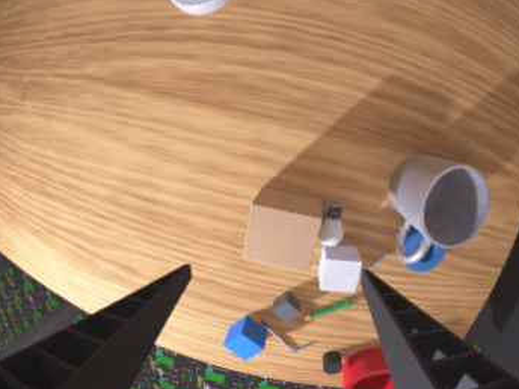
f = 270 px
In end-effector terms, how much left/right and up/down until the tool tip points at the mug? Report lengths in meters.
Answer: Right 0.191m, then up 0.004m.
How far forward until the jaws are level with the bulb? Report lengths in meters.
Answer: 0.145m.
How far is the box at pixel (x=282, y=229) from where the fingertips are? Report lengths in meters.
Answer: 0.103m.
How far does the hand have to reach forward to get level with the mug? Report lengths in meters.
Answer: 0.150m.
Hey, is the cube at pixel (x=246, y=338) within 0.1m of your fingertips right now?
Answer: No.
